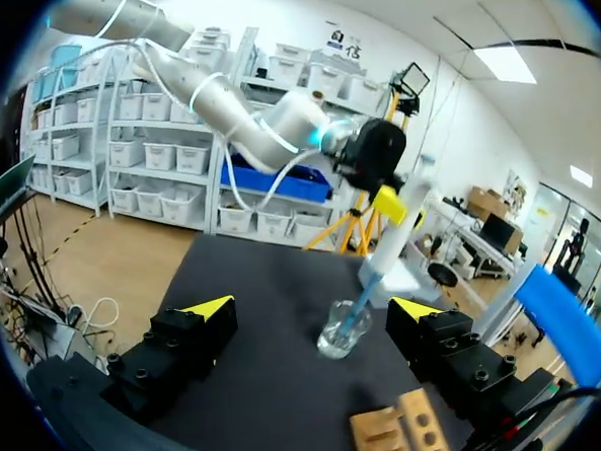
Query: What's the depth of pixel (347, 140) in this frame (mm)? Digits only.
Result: 331
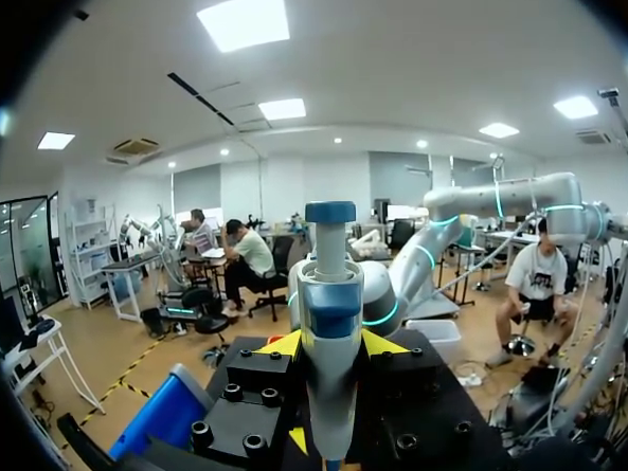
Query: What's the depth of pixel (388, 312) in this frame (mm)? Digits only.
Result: 414
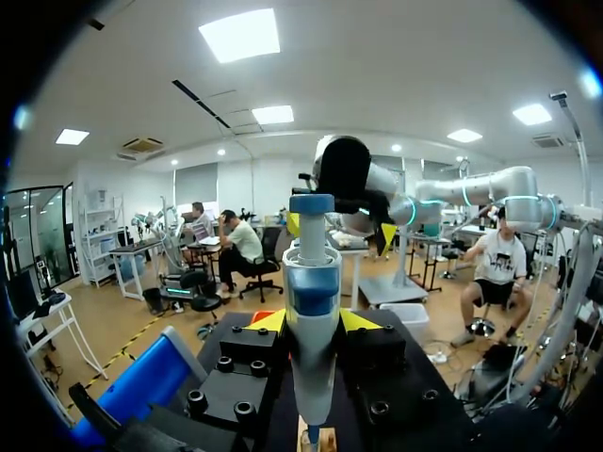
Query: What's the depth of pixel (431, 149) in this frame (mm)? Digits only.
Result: 3953
